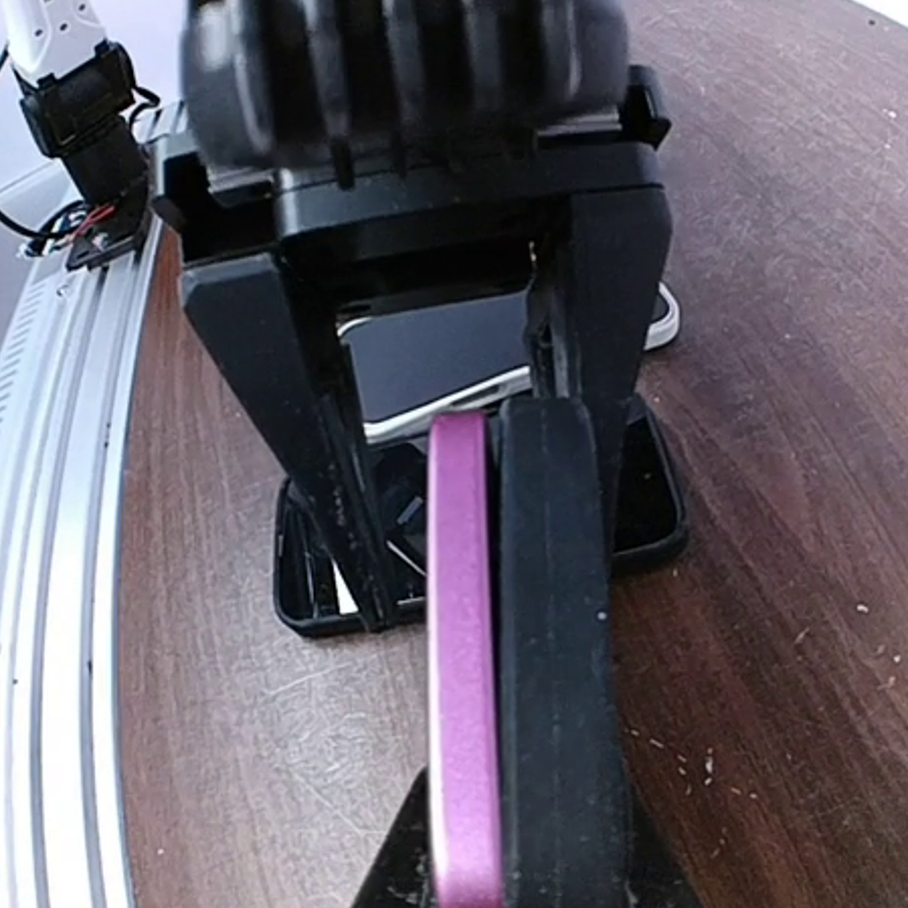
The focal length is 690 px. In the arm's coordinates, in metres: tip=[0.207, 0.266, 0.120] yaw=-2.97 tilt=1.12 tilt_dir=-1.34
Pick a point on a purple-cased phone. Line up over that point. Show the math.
Purple-cased phone: at (466, 866)
Going straight down, the gripper lands at: (534, 803)
Error right in the picture ~ -0.001 m
Error up in the picture ~ -0.013 m
Picture right, in the arm's axes = (cos(yaw), sin(yaw)) = (cos(-2.97), sin(-2.97)) = (-0.985, -0.171)
Picture up, in the arm's axes = (-sin(yaw), cos(yaw)) = (0.171, -0.985)
Move = error right * picture right + error up * picture up = -0.001 * (-0.985, -0.171) + (-0.013) * (0.171, -0.985) = (-0.001, 0.013) m
New position = tip + move = (0.207, 0.266) + (-0.001, 0.013) = (0.206, 0.279) m
Length of the move = sqrt((-0.001)**2 + 0.013**2) = 0.013 m
Already lined up (within 0.02 m)? 0.013 < 0.02, so yes
